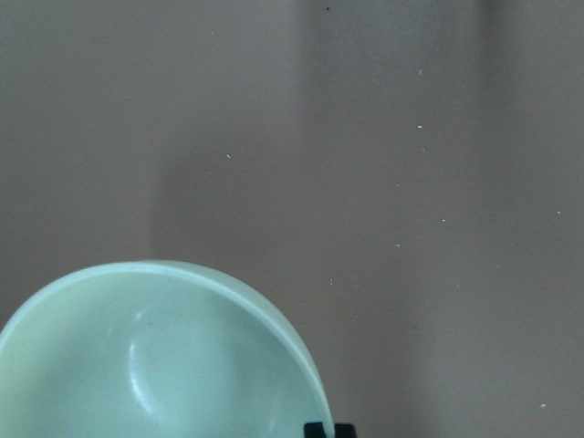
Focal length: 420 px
Ranking point 511,169 and point 147,297 by distance from the camera, which comes out farther?
=> point 511,169
At what distance from the camera does point 286,127 appear? Give it in cm. Leave out the unit.
=> 30.2
If I'm looking through this camera, how far away is point 412,393? Give it in cm. Leave out the unit.
=> 28.6
Report the depth value at point 348,165. Give it in cm. Leave out the unit.
=> 29.4
Q: distance between point 571,199 and point 511,169? Give it in cm. Leave out the unit.
=> 4.1
What distance separates point 571,199 from the camera? Give it in cm. Leave out the unit.
=> 26.7
What distance is point 439,93 from the camera at? Give it in cm. Leave out the unit.
=> 28.2
